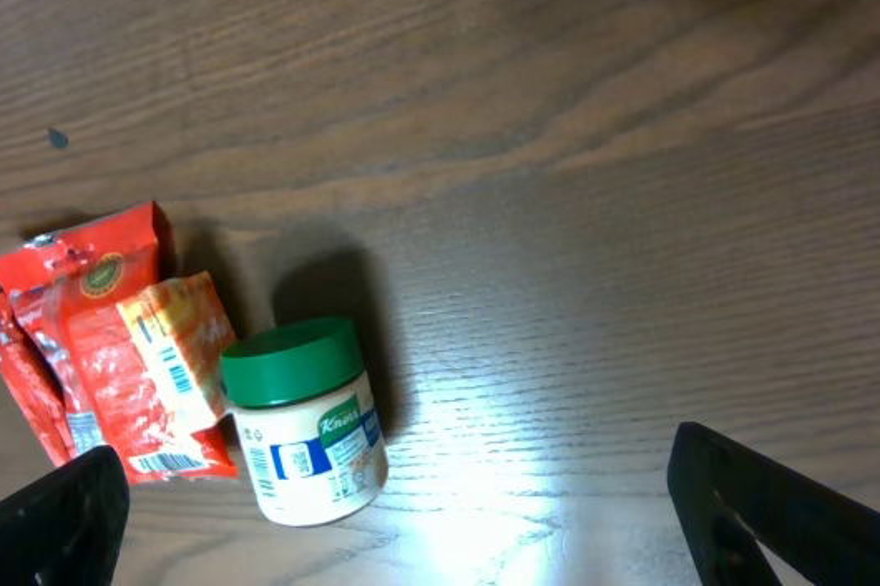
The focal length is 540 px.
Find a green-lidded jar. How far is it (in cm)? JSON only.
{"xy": [294, 371], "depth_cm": 23.2}
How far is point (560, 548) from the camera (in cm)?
28.0
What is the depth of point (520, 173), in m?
0.25
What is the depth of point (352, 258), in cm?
27.9
